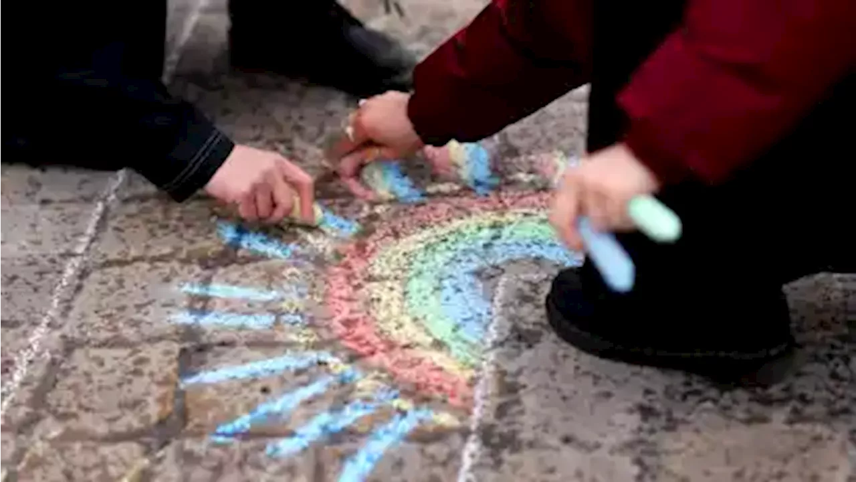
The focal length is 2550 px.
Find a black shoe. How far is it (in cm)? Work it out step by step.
Location: (673, 331)
Endpoints: (548, 307), (792, 353)
Size in the image = √((792 − 548)² + (353 − 307)²) = 248 px
True size ≈ 24.8 cm
Distance = focal length × true size / size in the image = 2550 × 24.8 / 248 = 255.0 cm
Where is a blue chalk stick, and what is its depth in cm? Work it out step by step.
Location: (608, 257)
Endpoints: (580, 219), (631, 289)
Size in the image = √((631 − 580)² + (289 − 219)²) = 87 px
True size ≈ 7.8 cm
Distance = focal length × true size / size in the image = 2550 × 7.8 / 87 = 228.6 cm
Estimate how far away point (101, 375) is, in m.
2.572
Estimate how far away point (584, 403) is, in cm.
250.2
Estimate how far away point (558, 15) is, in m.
2.538
